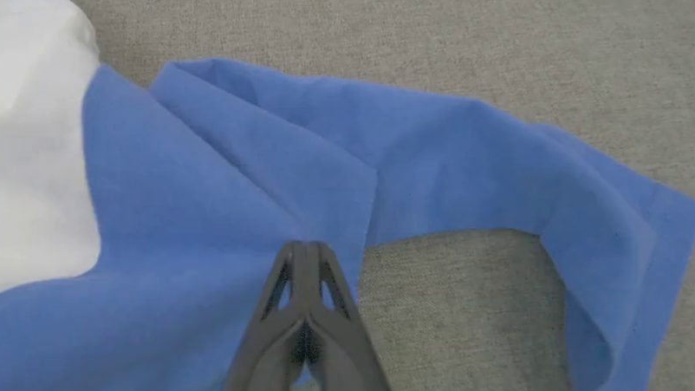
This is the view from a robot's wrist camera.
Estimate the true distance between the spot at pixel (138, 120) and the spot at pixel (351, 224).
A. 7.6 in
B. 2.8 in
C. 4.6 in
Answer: B
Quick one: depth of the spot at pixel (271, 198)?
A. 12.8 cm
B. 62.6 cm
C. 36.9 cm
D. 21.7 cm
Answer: A
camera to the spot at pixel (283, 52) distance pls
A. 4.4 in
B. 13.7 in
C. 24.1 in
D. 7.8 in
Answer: D
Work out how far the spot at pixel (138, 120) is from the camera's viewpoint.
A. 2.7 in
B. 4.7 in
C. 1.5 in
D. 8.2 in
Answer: B
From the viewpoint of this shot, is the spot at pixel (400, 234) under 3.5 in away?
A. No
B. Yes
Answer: A
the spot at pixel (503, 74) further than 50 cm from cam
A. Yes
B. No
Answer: B
